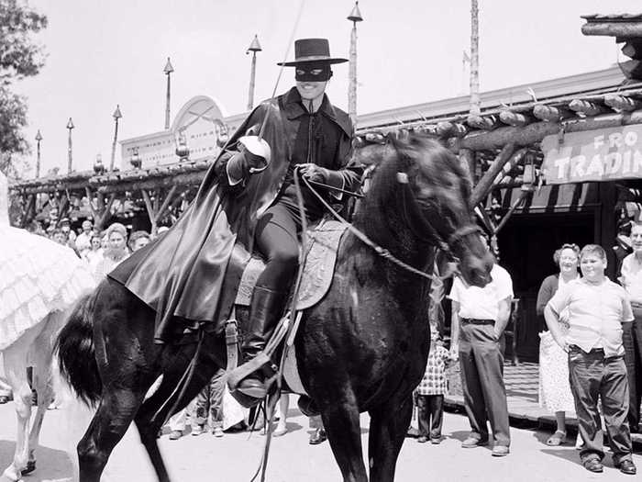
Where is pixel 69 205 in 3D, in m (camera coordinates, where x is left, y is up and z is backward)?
(7.79, 1.11, -23.06)

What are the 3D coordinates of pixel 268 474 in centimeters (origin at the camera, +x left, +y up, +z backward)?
(42, -187, -599)

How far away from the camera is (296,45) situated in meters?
4.41

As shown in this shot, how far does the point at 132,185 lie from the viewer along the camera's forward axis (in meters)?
18.6

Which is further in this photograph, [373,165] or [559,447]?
[559,447]

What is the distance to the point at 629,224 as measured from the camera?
10391 millimetres

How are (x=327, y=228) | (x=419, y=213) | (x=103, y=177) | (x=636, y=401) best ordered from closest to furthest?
1. (x=419, y=213)
2. (x=327, y=228)
3. (x=636, y=401)
4. (x=103, y=177)

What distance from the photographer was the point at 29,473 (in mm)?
5887

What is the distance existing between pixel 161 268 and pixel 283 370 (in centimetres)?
98

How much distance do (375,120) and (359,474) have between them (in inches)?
642

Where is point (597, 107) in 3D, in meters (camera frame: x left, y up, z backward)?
(-3.10, 1.49, -8.37)

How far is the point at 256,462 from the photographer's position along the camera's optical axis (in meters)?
6.47

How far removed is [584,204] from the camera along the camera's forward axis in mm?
13172

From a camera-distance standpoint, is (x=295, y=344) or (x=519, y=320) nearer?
(x=295, y=344)

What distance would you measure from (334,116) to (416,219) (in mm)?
1060

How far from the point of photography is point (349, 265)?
12.7ft

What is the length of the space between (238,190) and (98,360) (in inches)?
52.4

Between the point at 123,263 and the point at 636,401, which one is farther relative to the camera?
the point at 636,401

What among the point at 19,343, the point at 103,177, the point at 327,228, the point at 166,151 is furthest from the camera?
the point at 166,151

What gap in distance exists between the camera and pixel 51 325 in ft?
20.0

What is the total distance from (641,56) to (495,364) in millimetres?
5112

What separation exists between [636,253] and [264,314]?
4632 mm

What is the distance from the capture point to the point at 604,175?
8.43 m
